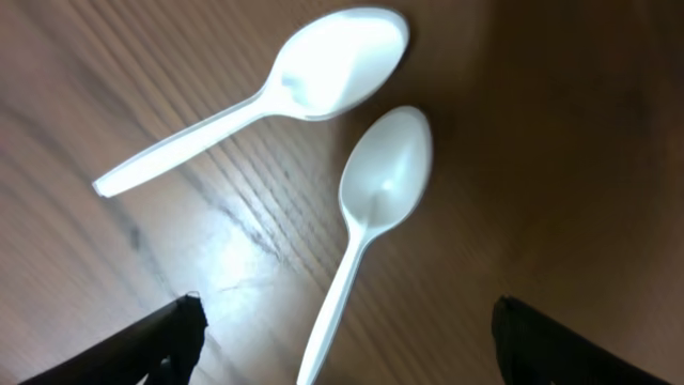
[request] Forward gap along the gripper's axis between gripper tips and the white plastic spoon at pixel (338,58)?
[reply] Around 8.8 centimetres forward.
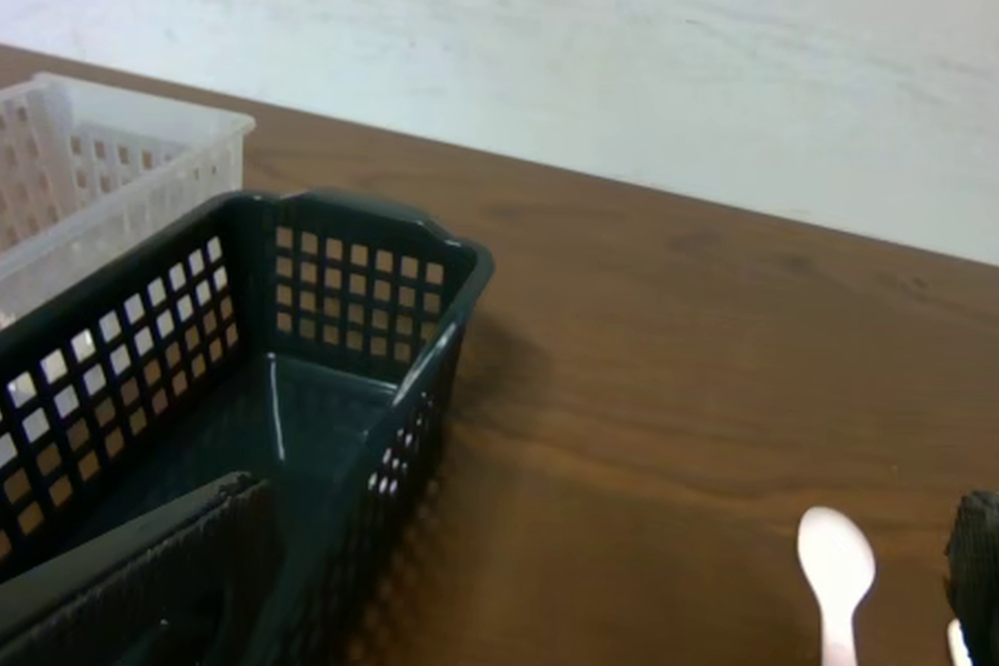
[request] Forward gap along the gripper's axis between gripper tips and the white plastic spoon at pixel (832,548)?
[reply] Around 17.1 centimetres forward.
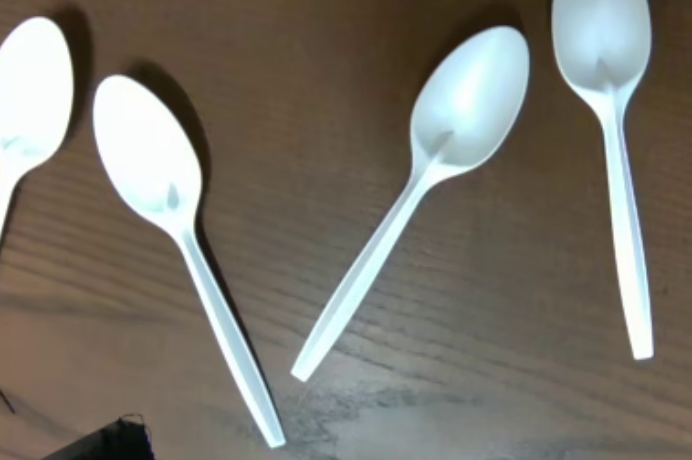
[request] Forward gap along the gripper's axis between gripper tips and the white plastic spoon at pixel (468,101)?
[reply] Around 16.1 centimetres forward.
